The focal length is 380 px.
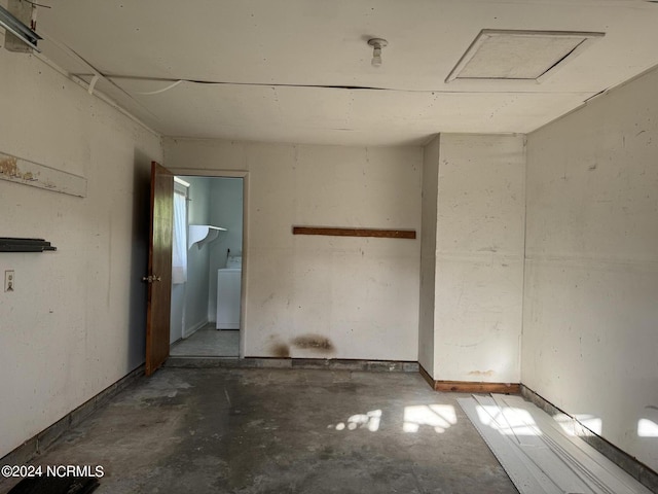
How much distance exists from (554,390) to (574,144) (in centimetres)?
195

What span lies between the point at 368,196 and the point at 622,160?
228 cm

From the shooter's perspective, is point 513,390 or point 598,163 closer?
point 598,163

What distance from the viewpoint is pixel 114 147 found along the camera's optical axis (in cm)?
320

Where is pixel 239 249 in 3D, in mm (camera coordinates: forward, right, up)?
(6246, -1479, -42)

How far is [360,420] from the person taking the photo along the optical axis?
2939 millimetres

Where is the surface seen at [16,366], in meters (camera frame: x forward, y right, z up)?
(2.16, -1.77, -0.68)

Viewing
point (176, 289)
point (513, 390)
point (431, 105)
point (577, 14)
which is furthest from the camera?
point (176, 289)

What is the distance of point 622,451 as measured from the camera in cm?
234

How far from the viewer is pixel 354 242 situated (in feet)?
13.8

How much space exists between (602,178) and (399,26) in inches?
70.4

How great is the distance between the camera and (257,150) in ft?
13.7

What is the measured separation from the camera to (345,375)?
3.99m

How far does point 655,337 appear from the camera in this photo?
2.17m

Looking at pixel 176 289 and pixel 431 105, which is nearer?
pixel 431 105

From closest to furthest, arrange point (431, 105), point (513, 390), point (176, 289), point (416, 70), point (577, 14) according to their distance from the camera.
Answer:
point (577, 14), point (416, 70), point (431, 105), point (513, 390), point (176, 289)

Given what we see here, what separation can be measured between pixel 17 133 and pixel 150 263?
1.62 metres

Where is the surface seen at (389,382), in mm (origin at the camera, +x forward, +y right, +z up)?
(3811, 603, -1356)

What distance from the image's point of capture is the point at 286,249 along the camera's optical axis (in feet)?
13.7

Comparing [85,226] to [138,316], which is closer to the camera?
[85,226]

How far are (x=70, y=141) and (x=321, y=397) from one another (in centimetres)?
278

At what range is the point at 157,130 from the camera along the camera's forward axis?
3.89m

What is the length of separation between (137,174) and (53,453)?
7.66ft
